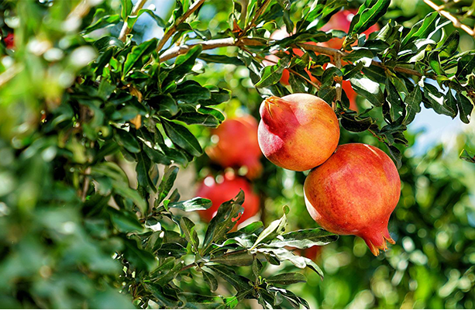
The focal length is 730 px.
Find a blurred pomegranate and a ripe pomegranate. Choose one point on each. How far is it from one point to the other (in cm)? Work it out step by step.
Blurred pomegranate: pixel (237, 145), depth ≈ 101.9 cm
Ripe pomegranate: pixel (355, 194), depth ≈ 59.9 cm
Difference in the image plane ≈ 10.7 cm
Depth difference = 101.9 − 59.9 = 42.0 cm
Straight-line distance = √(difference in the image plane² + depth difference²) = √(10.7² + 42.0²) = 43.3 cm
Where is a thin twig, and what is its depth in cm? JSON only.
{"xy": [203, 44], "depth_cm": 66.5}
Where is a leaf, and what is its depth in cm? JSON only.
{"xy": [304, 239], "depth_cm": 59.6}
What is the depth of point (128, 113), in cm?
50.0
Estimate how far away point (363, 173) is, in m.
0.601
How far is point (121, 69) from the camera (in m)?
0.544
